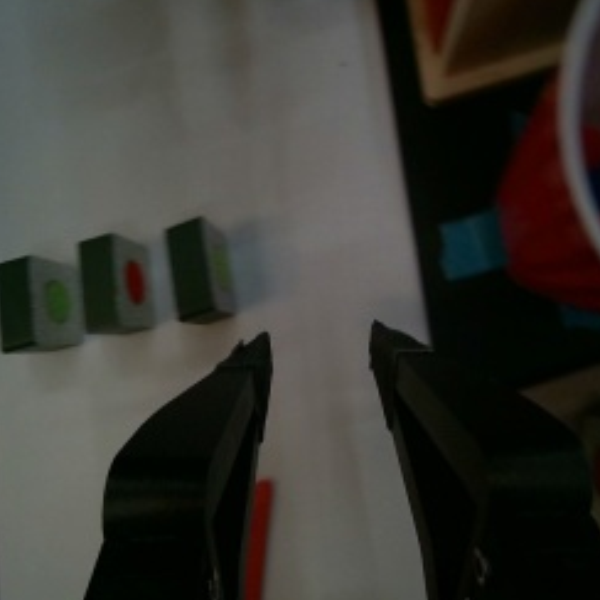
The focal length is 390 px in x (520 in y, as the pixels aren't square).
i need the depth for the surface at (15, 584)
22.3 cm.
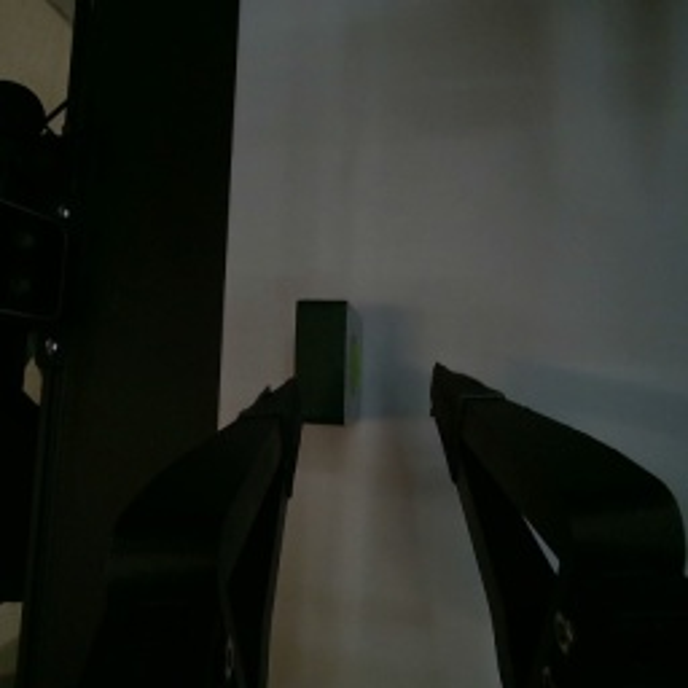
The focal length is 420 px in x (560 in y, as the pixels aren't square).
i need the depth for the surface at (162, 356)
20.8 cm.
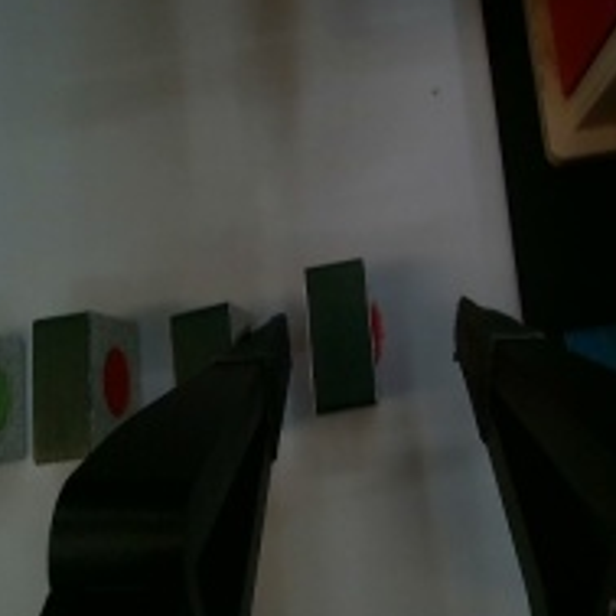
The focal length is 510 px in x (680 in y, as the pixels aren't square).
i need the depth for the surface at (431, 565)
18.6 cm.
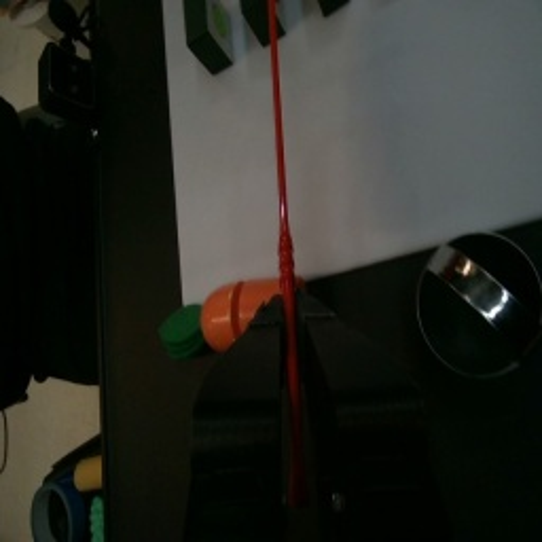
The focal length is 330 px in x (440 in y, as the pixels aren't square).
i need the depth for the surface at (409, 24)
21.1 cm.
